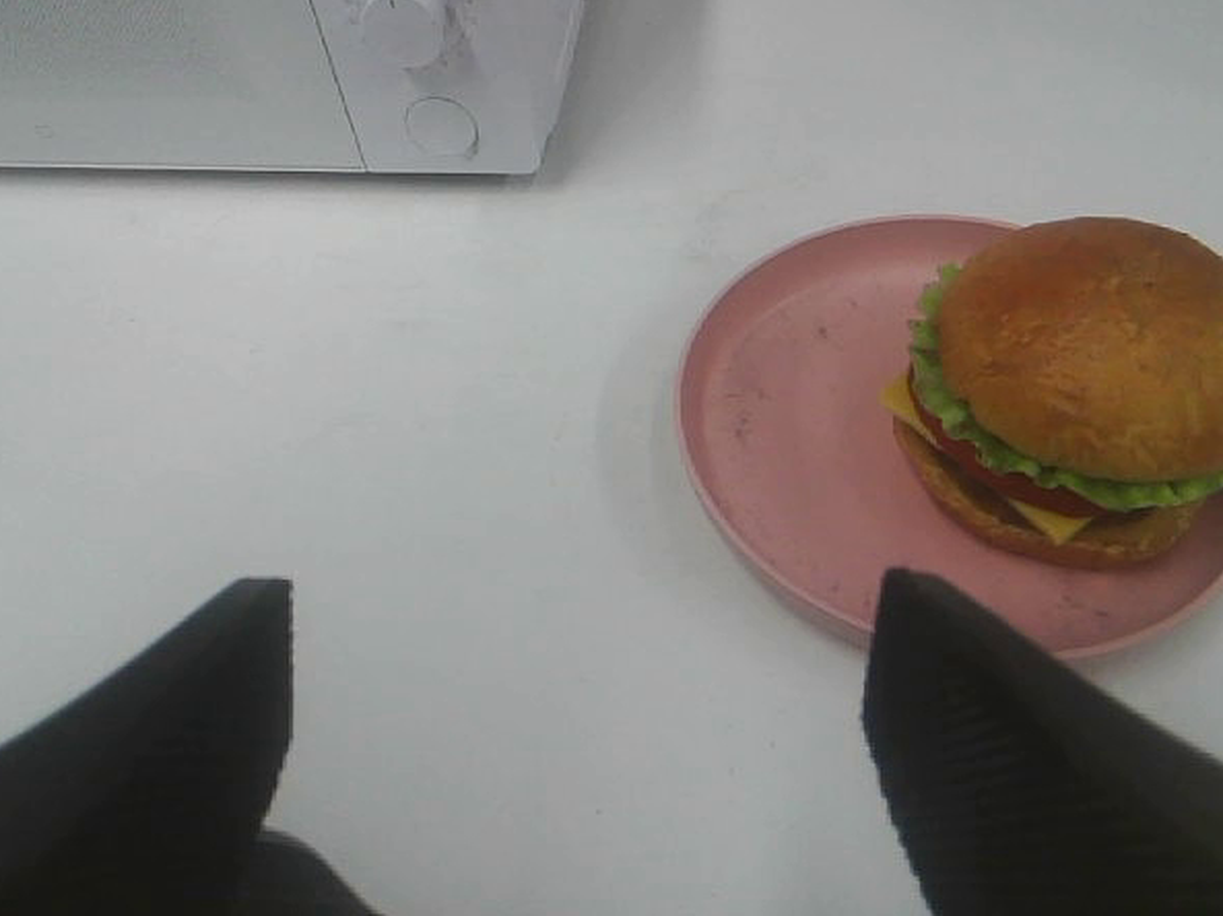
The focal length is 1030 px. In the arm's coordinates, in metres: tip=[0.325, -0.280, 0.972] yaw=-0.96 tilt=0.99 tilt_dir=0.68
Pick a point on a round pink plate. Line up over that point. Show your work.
Round pink plate: at (797, 434)
Spot straight below the gripper: below the image
Offset right in the image ≈ 0.071 m
Offset up in the image ≈ 0.181 m
Image right, in the arm's axes = (cos(yaw), sin(yaw)) = (cos(-0.96), sin(-0.96)) = (0.574, -0.819)
Image up, in the arm's axes = (-sin(yaw), cos(yaw)) = (0.819, 0.574)
Move = offset right × image right + offset up × image up = 0.071 × (0.574, -0.819) + 0.181 × (0.819, 0.574) = (0.189, 0.046) m
New position = tip + move = (0.325, -0.280) + (0.189, 0.046) = (0.514, -0.234) m
Length of the move = √(0.189² + 0.046²) = 0.195 m
Lined up already (within 0.02 m)? 0.195 ≥ 0.02, so no
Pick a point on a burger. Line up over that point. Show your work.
Burger: at (1075, 390)
Spot straight below the gripper: below the image
Offset right in the image ≈ 0.141 m
Offset up in the image ≈ 0.135 m
Image right, in the arm's axes = (cos(yaw), sin(yaw)) = (cos(-0.96), sin(-0.96)) = (0.574, -0.819)
Image up, in the arm's axes = (-sin(yaw), cos(yaw)) = (0.819, 0.574)
Move = offset right × image right + offset up × image up = 0.141 × (0.574, -0.819) + 0.135 × (0.819, 0.574) = (0.191, -0.038) m
New position = tip + move = (0.325, -0.280) + (0.191, -0.038) = (0.516, -0.318) m
Length of the move = √(0.191² + (-0.038)²) = 0.195 m
Lined up already (within 0.02 m)? 0.195 ≥ 0.02, so no
